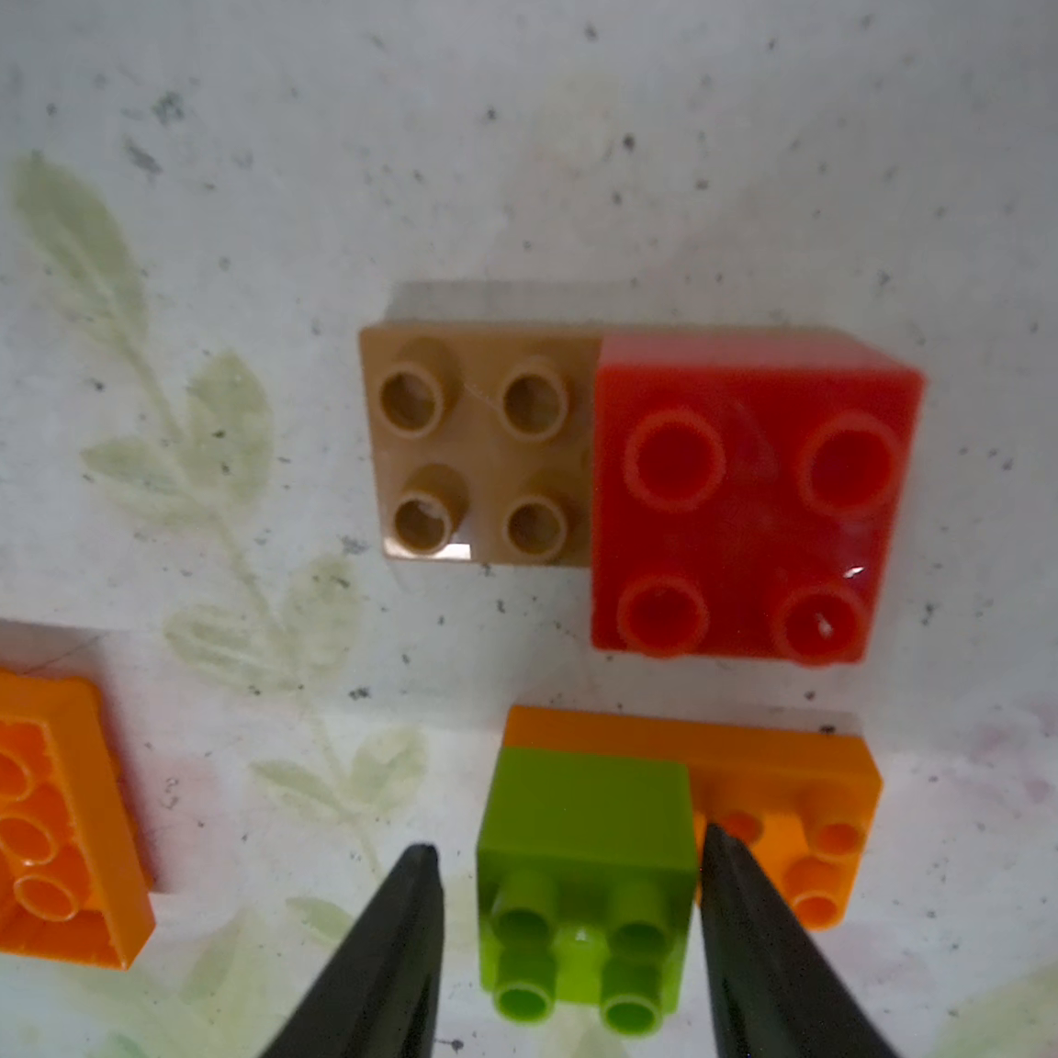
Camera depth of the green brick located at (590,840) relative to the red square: farther.
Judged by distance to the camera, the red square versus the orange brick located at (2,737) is closer.
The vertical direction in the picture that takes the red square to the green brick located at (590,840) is down.
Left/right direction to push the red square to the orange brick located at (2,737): left.
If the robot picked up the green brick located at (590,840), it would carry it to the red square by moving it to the right in the frame.
